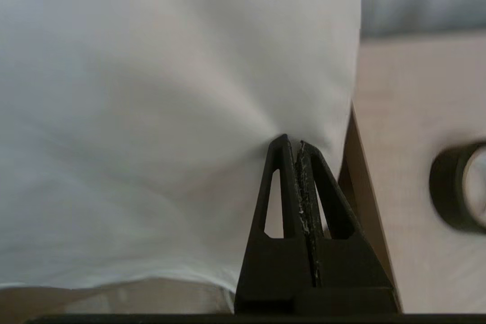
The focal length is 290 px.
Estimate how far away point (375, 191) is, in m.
0.165
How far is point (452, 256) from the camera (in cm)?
17.3
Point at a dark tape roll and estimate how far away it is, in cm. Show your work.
Location: (484, 153)
Opposite edges: (479, 141), (479, 231)
Apparent size = 231 − 141 = 90 px
Actual size ≈ 5.3 cm
Distance = focal length × actual size / apparent size = 290 × 5.3 / 90 = 17.1 cm
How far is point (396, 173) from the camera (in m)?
0.171
